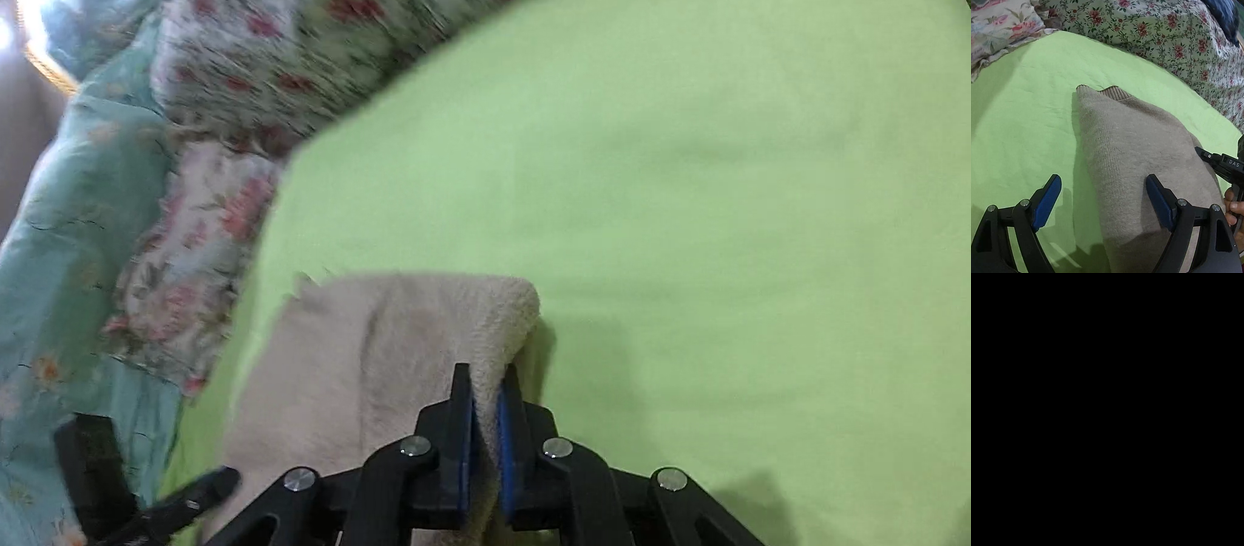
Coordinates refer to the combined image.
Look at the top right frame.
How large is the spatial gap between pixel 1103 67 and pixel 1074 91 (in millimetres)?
106

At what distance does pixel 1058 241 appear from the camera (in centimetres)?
9.3

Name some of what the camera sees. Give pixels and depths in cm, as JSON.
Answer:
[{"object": "floral bedding", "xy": [1159, 35], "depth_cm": 28.8}, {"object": "beige sweater", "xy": [1127, 147], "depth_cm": 13.2}, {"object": "green sheet", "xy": [1011, 126], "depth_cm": 13.8}]

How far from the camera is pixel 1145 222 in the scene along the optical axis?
0.08 m

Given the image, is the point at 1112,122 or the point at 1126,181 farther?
the point at 1112,122

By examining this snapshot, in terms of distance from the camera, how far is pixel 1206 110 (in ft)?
1.34

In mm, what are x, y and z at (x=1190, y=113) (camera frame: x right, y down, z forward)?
(248, -71, 328)

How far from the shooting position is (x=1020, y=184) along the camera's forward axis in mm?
109

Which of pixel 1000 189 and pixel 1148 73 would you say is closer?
pixel 1000 189

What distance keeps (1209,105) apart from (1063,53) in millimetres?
612

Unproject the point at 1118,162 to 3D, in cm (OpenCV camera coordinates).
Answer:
(1.0, 2.4, 11.9)

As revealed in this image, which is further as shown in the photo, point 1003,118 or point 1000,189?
point 1003,118

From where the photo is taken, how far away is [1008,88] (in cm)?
16.2

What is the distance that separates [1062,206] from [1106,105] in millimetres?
133

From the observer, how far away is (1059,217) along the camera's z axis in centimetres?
10.8

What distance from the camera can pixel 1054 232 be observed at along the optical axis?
3.83 inches

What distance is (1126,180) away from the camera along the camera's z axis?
0.11 m

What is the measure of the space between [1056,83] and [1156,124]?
17.4 cm
